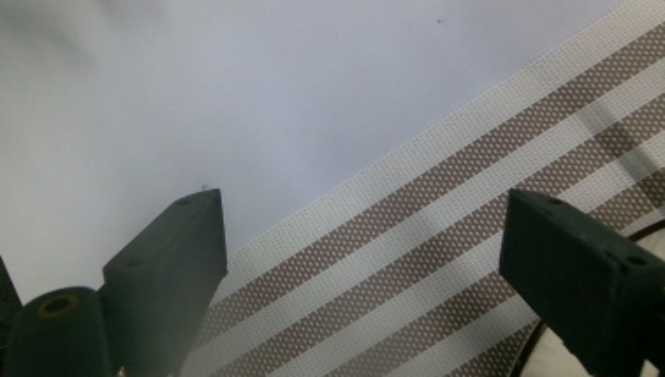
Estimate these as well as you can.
Q1. In this image, which is closer: the spot at pixel (18, 170) or the spot at pixel (173, 347)? Reply in plain English.
A1. The spot at pixel (173, 347), I think.

Q2. In this image, is the spot at pixel (620, 273) over 1.8 inches away from the camera? (yes/no)
A2. Yes

Q3. How far is the spot at pixel (329, 96) from where the picture was taken? Reply in plain English.
A3. The spot at pixel (329, 96) sits about 6.3 inches away.

Q4. Looking at this photo, what's the depth of the spot at pixel (579, 50)? Reply in plain English.
A4. Depth: 5.9 inches.

